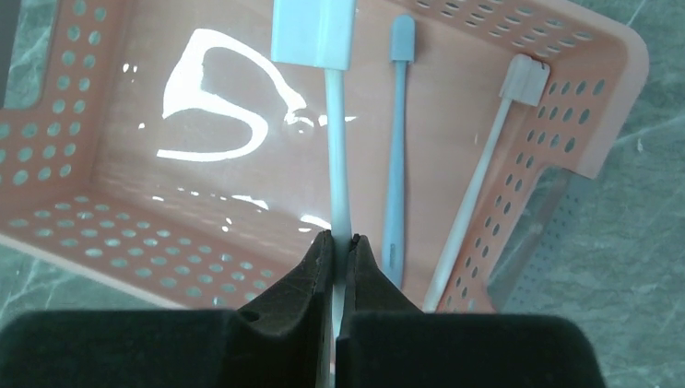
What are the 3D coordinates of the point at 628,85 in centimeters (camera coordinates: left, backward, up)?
(-12.6, -17.0, 4.8)

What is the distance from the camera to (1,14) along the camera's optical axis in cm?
19.5

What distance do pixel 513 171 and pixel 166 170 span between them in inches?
9.21

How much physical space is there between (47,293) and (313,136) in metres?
0.25

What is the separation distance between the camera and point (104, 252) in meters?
0.23

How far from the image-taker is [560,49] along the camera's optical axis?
21.1 centimetres

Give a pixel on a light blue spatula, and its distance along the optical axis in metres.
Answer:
(336, 148), 0.132 metres

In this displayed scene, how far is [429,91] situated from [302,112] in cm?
8.4

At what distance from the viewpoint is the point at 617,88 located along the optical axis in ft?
0.56

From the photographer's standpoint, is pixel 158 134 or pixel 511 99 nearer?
pixel 511 99

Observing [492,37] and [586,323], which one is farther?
[586,323]

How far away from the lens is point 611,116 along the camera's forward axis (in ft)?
0.57

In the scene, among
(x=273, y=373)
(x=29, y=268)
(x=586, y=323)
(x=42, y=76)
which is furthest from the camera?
(x=29, y=268)

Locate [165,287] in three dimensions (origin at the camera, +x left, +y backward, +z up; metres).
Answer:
(0.099, -0.228, -0.052)

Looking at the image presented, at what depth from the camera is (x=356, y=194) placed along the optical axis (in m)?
0.28

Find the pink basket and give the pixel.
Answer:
(72,204)

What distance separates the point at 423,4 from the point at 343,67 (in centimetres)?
14.5

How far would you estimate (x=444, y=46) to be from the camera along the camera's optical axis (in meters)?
0.25

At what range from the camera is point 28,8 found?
273mm
